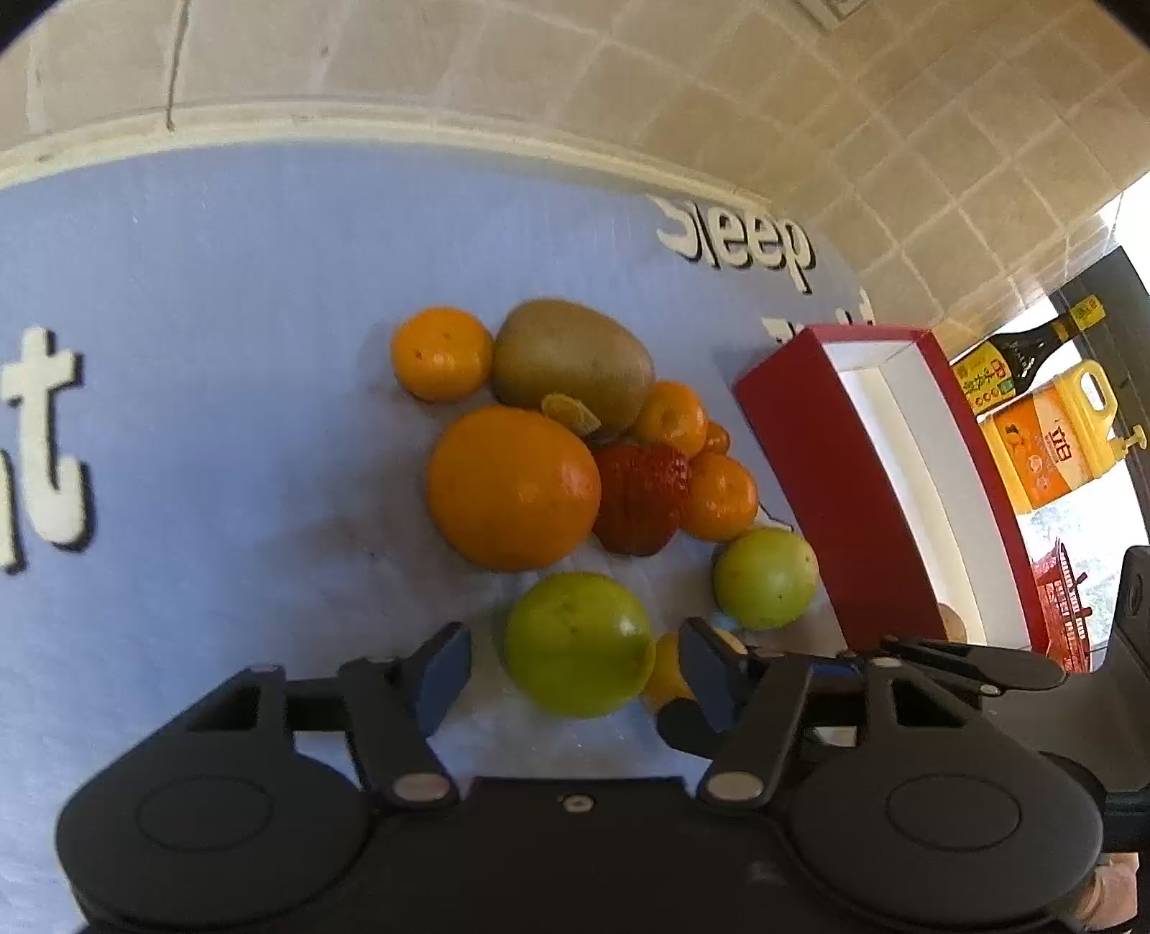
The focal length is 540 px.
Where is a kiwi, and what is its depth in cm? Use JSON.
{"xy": [572, 360], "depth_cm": 19.7}
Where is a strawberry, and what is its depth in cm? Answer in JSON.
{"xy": [640, 496], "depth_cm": 20.3}
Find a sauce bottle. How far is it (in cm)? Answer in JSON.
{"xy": [1021, 353], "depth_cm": 48.3}
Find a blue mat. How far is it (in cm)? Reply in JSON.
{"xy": [216, 302], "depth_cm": 16.1}
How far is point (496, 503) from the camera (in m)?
0.158
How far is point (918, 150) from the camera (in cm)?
33.1
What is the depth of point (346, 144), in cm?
21.4
